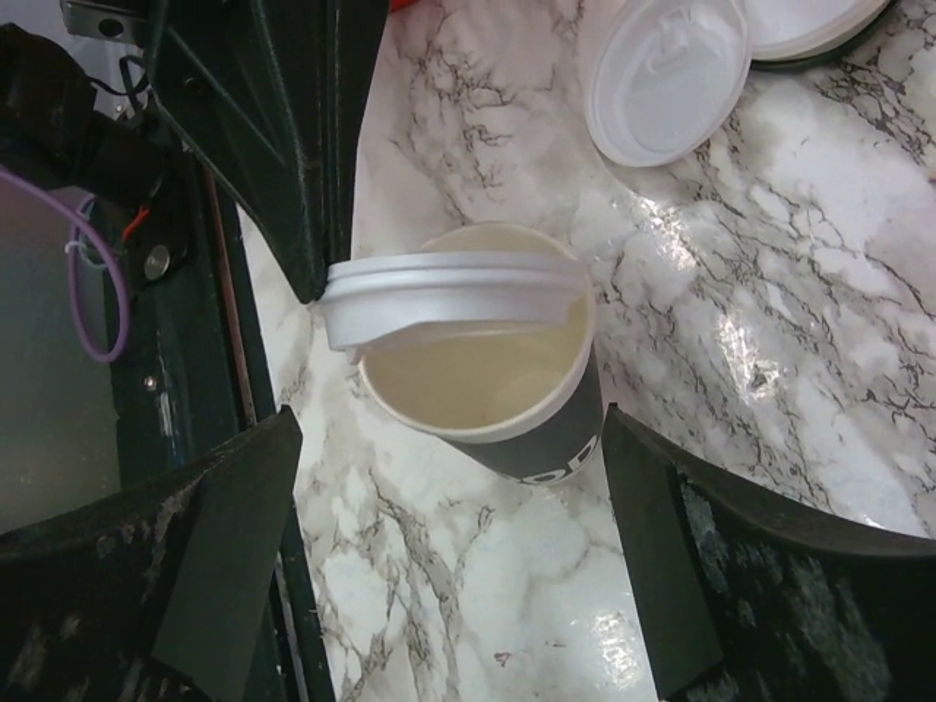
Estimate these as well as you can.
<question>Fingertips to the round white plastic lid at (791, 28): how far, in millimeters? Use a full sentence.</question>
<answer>Right now, the round white plastic lid at (791, 28) is 259 mm from the gripper tips.</answer>
